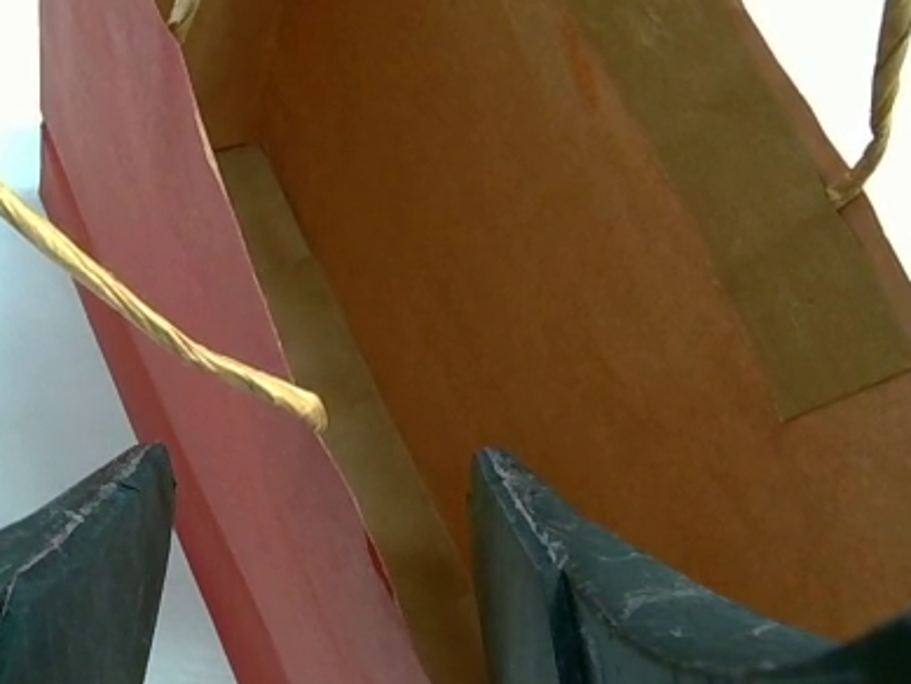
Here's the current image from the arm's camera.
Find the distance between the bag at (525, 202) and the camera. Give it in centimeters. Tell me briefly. The depth is 28.2 cm.
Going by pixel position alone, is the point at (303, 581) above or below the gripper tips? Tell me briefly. In the photo, the point at (303, 581) is below the gripper tips.
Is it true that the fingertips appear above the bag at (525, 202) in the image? No.
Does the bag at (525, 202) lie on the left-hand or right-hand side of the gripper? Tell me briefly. It's right for the bag at (525, 202).
